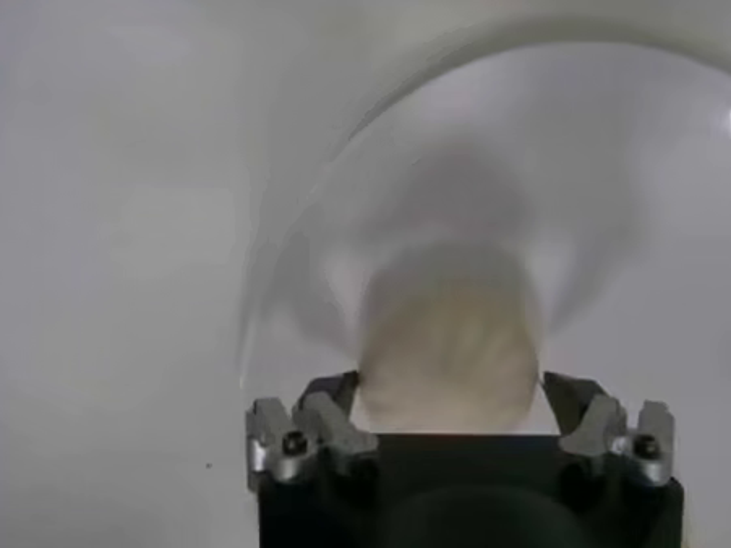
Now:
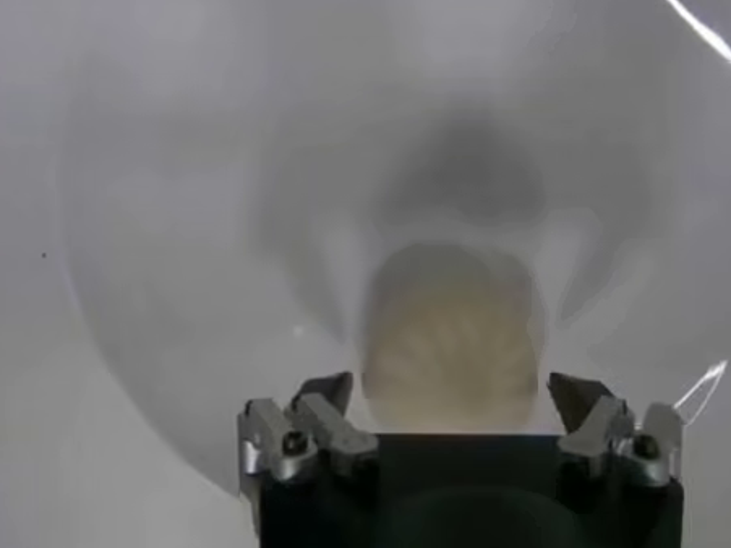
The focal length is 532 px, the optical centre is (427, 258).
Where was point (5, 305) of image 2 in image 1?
[175, 515]
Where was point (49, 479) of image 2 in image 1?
out of view
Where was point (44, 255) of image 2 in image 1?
[212, 465]
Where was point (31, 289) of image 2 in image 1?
[200, 498]
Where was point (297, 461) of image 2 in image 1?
on the gripper
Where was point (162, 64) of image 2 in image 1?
[333, 288]
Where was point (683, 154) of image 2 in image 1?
out of view
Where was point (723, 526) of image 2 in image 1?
out of view
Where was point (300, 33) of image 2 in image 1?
[457, 249]
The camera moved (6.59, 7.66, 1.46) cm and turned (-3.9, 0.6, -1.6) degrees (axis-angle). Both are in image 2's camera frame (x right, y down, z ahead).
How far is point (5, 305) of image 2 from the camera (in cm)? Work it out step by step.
In image 1: (175, 515)
Lens distortion: small
With the camera's turn undone = (175, 515) rotated by (3.9, -0.6, 1.6) degrees = (169, 466)
Shift in x = 169 - 5 = 164 px
Pixels from centre = 169 - 427 = -258 px
Depth = (focal length * move right - pixels from centre * move ahead) / shift = (532 * 6.59 - (-258) * 1.46) / 164 = (3505.88 - (-376.68)) / 164 = 3882.56 / 164 = 23.7 cm
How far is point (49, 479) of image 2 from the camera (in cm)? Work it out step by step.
In image 1: out of view, so can't triangulate
Estimated depth ~ 24.1 cm
